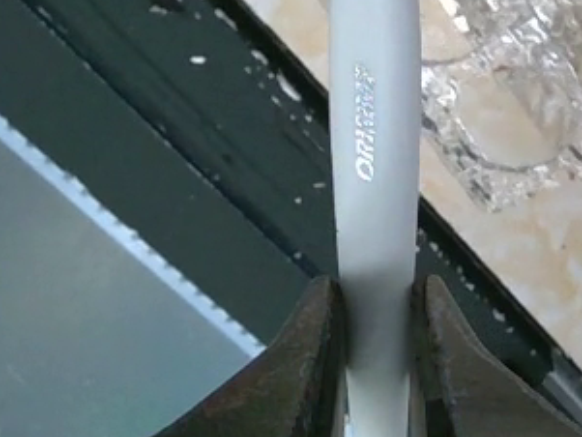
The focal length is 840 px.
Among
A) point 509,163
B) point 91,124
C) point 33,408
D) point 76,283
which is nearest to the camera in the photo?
point 509,163

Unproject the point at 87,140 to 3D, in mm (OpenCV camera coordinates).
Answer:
(-89, -36, 388)

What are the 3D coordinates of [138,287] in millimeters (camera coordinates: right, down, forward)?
(-76, 34, 443)

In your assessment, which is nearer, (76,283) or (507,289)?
(507,289)

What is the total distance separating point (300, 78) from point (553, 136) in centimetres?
13.5

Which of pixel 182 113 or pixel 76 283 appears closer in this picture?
pixel 182 113

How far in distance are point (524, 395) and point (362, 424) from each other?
49 mm

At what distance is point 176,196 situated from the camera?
399 millimetres

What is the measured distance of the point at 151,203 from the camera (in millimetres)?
405

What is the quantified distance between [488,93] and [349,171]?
0.431 feet

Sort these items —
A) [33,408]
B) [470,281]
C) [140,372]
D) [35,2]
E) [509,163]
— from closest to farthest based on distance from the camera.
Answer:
[509,163]
[35,2]
[470,281]
[140,372]
[33,408]

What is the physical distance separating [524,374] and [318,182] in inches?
6.24

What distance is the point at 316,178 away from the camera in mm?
383

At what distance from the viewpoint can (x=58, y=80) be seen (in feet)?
1.217

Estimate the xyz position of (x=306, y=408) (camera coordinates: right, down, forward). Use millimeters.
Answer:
(2, 20, 89)

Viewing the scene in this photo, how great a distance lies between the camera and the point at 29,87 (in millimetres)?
376

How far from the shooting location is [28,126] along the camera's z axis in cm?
38.9

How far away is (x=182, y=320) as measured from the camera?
1.485 ft

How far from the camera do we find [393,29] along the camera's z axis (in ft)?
0.400

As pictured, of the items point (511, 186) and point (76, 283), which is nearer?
point (511, 186)

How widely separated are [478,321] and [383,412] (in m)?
0.297

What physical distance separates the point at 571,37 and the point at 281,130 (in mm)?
131

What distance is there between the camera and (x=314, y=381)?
0.096 metres
